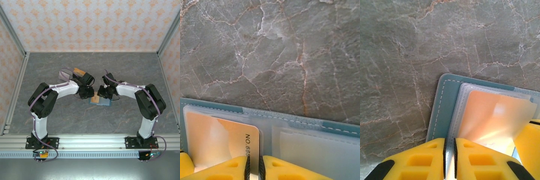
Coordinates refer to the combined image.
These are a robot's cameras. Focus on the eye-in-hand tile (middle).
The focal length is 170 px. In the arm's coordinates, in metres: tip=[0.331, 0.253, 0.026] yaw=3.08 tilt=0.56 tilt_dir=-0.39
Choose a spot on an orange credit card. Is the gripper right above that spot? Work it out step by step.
Orange credit card: pixel (223, 138)
Where the gripper would land: (255, 162)
Gap right in the picture ≈ -0.024 m
Gap up in the picture ≈ 0.010 m
Picture right, in the arm's axes = (cos(yaw), sin(yaw)) = (cos(3.08), sin(3.08)) = (-0.998, 0.062)
Picture up, in the arm's axes = (-sin(yaw), cos(yaw)) = (-0.062, -0.998)
Move = gap right × picture right + gap up × picture up = -0.024 × (-0.998, 0.062) + 0.010 × (-0.062, -0.998) = (0.023, -0.011) m
Target = tip + move = (0.331, 0.253) + (0.023, -0.011) = (0.354, 0.242) m
Length of the move = √(0.023² + (-0.011)²) = 0.025 m
Lined up (within 0.02 m)? 0.025 ≥ 0.02, so no
